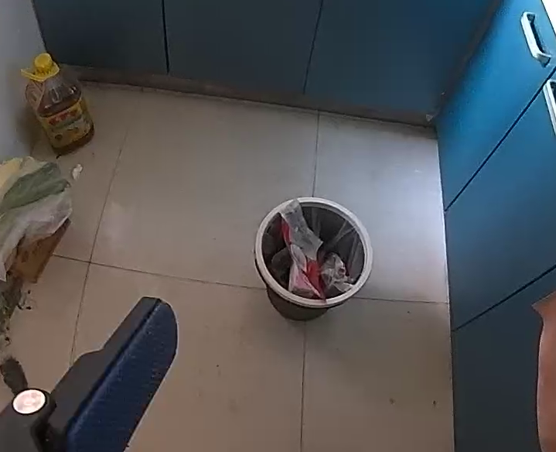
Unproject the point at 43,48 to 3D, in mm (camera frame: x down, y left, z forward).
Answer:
(-508, 750, 1270)

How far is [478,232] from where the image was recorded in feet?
3.267

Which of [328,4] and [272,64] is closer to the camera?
[328,4]

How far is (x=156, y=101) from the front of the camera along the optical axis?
4.704 ft

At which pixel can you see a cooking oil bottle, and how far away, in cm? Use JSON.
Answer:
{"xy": [58, 104], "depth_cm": 117.6}

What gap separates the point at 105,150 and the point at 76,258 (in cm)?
33.8

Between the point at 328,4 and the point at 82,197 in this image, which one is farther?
the point at 82,197

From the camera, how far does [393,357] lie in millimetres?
1169

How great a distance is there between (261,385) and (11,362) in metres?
0.661

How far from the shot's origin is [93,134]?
1.370 meters

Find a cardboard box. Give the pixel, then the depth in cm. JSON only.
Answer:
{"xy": [37, 255], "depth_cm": 113.1}

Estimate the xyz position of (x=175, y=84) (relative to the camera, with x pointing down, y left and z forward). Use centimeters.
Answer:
(-42.8, 33.0, 141.8)

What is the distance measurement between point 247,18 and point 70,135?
0.611m

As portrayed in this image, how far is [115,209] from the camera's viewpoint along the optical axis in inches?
50.30

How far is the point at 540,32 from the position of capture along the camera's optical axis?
74.7 centimetres

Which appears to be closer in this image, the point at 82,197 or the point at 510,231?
the point at 510,231

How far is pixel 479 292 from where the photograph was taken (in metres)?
0.953

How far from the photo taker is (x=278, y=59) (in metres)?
1.241

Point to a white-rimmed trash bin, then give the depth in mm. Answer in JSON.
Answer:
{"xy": [278, 279], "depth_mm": 1023}

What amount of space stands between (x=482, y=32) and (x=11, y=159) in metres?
1.342
